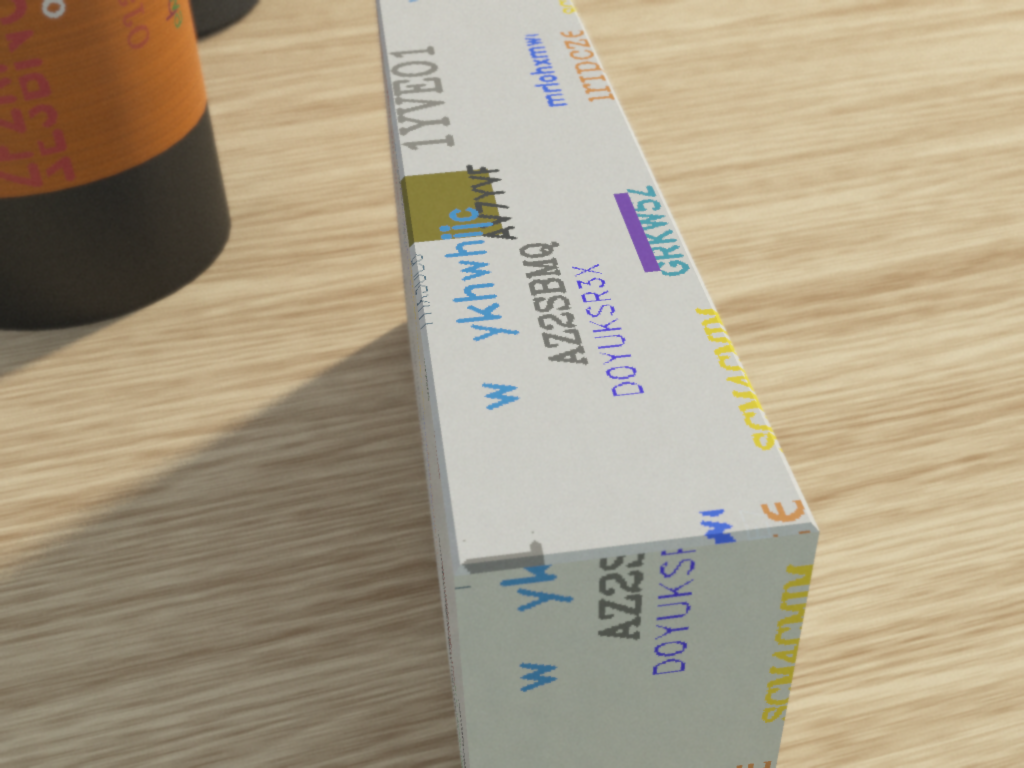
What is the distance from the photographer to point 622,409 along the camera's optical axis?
14.7 centimetres

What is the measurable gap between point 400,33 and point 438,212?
0.225 ft

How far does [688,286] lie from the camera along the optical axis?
0.17 meters

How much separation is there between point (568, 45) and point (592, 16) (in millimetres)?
256

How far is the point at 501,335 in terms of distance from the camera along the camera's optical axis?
160mm

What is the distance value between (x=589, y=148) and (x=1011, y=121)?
0.828 feet

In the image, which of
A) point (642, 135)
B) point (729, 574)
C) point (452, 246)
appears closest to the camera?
point (729, 574)

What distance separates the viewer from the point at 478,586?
130 millimetres

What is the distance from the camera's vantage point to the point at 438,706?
0.23 m

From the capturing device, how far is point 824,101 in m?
0.41

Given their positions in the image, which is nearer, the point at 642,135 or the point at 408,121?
the point at 408,121

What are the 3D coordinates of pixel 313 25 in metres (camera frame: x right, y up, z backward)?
(-0.077, 0.139, -0.474)

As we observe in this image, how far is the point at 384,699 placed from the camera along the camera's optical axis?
0.742ft

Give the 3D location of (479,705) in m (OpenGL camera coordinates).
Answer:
(-0.004, -0.038, -0.143)

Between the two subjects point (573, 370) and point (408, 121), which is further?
point (408, 121)

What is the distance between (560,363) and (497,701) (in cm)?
4.2

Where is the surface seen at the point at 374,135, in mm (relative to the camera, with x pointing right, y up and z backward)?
(-45, 82, -401)

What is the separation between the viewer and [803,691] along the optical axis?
225 mm

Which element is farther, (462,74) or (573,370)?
(462,74)

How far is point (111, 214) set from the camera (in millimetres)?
308

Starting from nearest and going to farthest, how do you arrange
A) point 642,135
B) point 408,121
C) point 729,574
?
1. point 729,574
2. point 408,121
3. point 642,135

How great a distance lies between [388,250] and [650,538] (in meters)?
0.23
